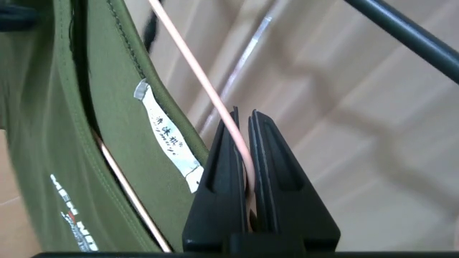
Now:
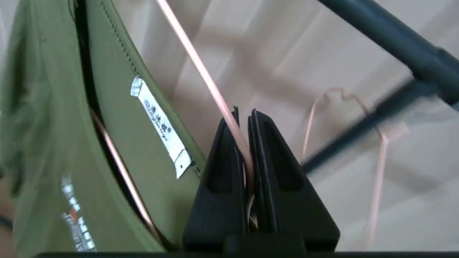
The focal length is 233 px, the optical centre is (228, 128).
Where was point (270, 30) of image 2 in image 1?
[412, 123]
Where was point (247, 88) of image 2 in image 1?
[367, 167]
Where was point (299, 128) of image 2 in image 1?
[417, 223]
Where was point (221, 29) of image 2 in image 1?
[358, 111]
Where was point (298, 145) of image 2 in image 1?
[410, 240]
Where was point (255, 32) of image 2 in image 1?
[394, 121]
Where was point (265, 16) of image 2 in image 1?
[409, 110]
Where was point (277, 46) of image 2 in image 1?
[416, 138]
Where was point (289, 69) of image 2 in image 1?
[423, 162]
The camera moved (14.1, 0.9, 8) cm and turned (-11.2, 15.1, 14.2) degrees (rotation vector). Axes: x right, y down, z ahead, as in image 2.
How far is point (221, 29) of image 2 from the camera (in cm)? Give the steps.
Match in image 1: (358, 111)
Lens distortion: small
With the camera's turn undone = (358, 111) rotated by (11.2, -15.1, -14.2) degrees = (278, 45)
Disparity in x = 278 - 221 = 57 px
Pixels from centre = 278 - 228 = 50 px
Depth = (focal length × move right - pixels from centre × move ahead) / disparity = (233 × 14.1 - 50 × 8) / 57 = (3285.3 - 400) / 57 = 2885.3 / 57 = 50.6 cm
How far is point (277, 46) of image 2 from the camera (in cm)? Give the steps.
Match in image 1: (416, 138)
Lens distortion: small
With the camera's turn undone = (416, 138) rotated by (11.2, -15.1, -14.2) degrees = (327, 60)
Disparity in x = 327 - 277 = 50 px
Pixels from centre = 327 - 228 = 99 px
Depth = (focal length × move right - pixels from centre × move ahead) / disparity = (233 × 14.1 - 99 × 8) / 50 = (3285.3 - 792) / 50 = 2493.3 / 50 = 49.9 cm
